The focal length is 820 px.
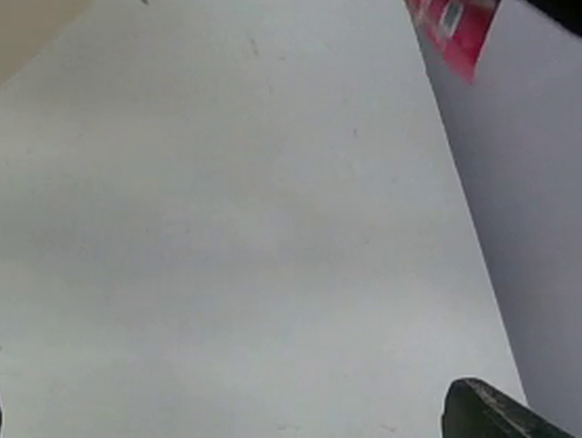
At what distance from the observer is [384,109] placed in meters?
0.814

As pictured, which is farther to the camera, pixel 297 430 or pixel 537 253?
pixel 537 253

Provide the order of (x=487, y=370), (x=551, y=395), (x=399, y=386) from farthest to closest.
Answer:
(x=551, y=395) > (x=487, y=370) > (x=399, y=386)

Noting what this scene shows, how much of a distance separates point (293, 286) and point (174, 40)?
0.672ft

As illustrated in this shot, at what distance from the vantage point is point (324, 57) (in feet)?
2.527

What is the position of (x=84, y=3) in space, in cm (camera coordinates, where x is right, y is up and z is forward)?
(-8.9, 9.2, 35.7)

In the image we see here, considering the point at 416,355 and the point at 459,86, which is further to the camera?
the point at 459,86

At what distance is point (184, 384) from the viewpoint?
1.661ft

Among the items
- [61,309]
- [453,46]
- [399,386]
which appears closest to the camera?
[453,46]

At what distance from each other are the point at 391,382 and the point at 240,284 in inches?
6.61

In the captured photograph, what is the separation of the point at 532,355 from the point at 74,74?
0.573m

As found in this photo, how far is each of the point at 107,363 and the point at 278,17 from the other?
0.385 m

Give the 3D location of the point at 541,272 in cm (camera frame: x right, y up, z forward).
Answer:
(26.3, -5.8, 87.7)

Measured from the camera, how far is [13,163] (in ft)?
1.569

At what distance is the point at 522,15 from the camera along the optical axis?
909mm

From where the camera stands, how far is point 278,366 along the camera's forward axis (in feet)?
1.883

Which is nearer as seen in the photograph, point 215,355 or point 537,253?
point 215,355

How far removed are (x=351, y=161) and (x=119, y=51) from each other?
24.4cm

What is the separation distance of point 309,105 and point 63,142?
26.9 centimetres

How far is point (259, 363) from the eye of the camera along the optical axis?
1.840 feet

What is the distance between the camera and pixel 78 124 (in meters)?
0.526

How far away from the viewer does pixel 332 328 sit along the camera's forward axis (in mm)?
633

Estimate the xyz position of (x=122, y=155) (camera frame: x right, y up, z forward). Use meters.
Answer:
(-0.112, 0.041, 0.543)
